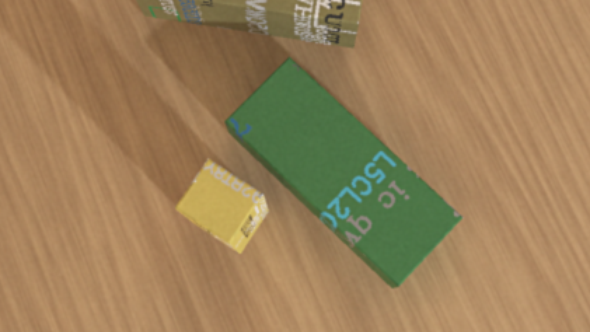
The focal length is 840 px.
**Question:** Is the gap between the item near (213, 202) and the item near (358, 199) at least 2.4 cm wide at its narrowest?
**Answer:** no

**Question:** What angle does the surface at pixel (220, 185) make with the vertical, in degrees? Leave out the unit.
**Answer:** 90

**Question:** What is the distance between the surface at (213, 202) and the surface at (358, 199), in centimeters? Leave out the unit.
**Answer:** 6.2

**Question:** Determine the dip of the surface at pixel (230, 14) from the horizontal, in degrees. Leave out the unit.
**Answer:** 90

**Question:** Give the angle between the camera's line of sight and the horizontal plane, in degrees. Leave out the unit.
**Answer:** 80

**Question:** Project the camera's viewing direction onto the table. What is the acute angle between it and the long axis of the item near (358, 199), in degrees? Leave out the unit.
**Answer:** 45

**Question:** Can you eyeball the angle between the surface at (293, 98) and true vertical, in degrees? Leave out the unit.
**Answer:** 90

